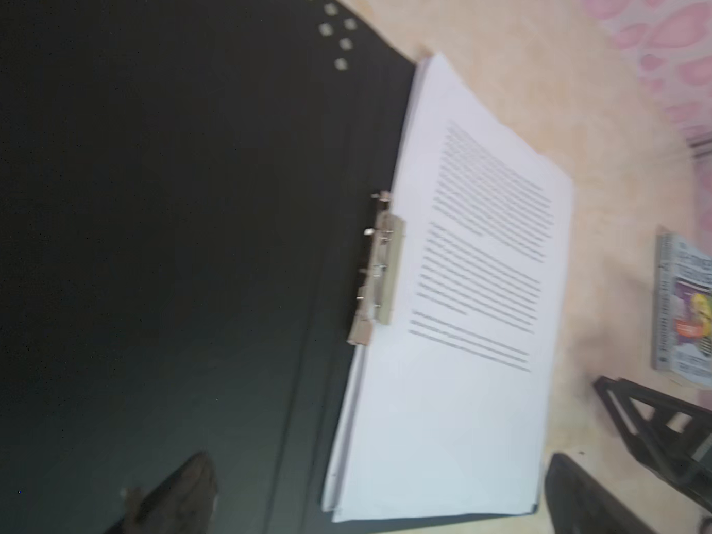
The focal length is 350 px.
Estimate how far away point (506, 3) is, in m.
0.349
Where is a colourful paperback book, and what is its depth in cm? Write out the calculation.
Pixel: (686, 291)
Edges: (684, 378), (686, 239)
Size in the image = √((686 − 684)² + (378 − 239)²) = 139 px
True size ≈ 19.8 cm
Depth = focal length × true size / size in the image = 350 × 19.8 / 139 = 49.9 cm
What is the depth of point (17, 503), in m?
0.133
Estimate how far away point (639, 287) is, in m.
0.482
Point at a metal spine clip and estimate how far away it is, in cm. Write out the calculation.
Pixel: (374, 298)
Edges: (366, 345), (390, 195)
Size in the image = √((390 − 366)² + (345 − 195)²) = 152 px
True size ≈ 9.8 cm
Depth = focal length × true size / size in the image = 350 × 9.8 / 152 = 22.6 cm
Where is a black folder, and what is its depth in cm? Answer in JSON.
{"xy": [150, 124], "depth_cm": 16.6}
